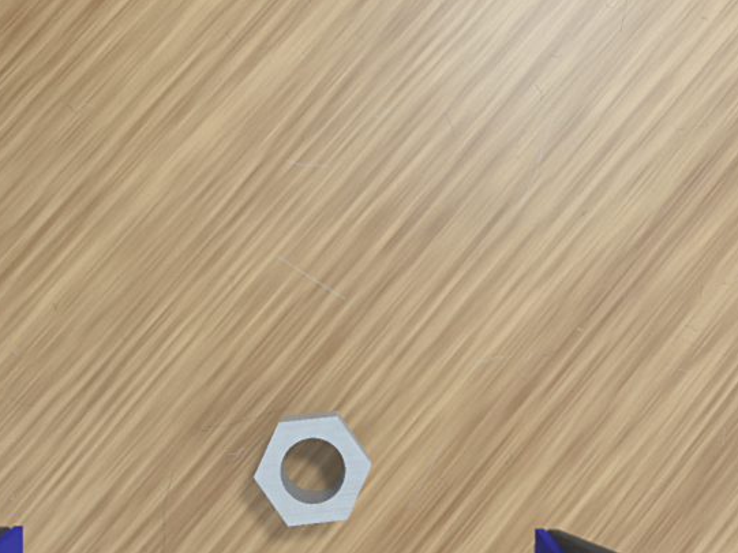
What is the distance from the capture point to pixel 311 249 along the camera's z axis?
0.223 meters

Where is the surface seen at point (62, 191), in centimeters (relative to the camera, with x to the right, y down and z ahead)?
(-10.6, -2.9, 21.9)

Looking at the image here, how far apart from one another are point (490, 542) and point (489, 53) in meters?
0.171

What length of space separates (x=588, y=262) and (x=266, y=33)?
14.0cm

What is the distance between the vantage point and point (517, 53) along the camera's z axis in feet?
0.767

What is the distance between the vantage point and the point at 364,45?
0.231 meters

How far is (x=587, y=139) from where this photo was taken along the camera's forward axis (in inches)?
9.16

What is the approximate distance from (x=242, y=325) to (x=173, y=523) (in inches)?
2.75

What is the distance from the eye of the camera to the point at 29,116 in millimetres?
221

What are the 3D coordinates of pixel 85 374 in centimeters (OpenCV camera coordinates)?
(-9.6, 3.3, 21.4)

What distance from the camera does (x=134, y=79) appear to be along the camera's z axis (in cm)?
22.4

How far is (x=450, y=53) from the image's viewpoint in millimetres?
232

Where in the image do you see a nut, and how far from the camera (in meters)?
[298,497], 0.202 meters

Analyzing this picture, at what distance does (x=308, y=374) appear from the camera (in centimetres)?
21.9

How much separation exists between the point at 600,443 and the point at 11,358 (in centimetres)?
20.3
